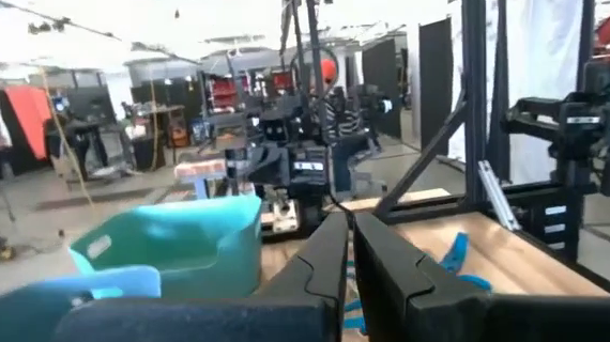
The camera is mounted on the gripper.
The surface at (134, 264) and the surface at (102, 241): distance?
8.1 cm

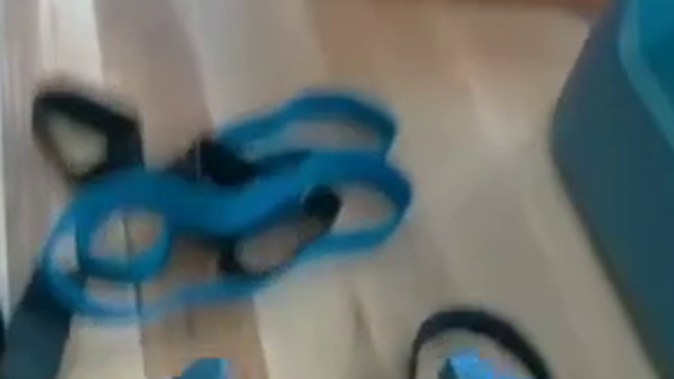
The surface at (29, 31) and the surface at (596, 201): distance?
26.1 cm

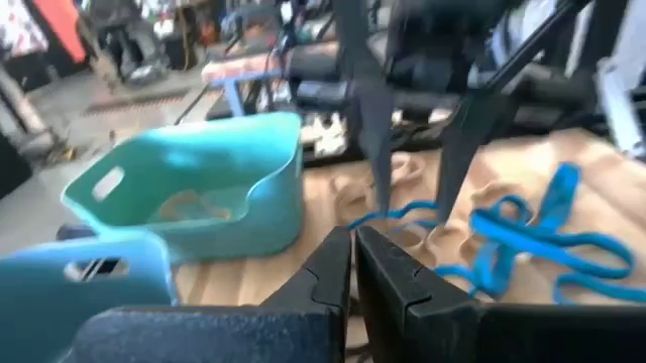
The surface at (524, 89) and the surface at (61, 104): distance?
590.2 cm

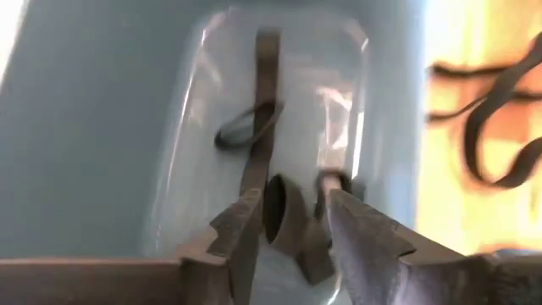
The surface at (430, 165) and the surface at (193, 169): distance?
17.5 cm

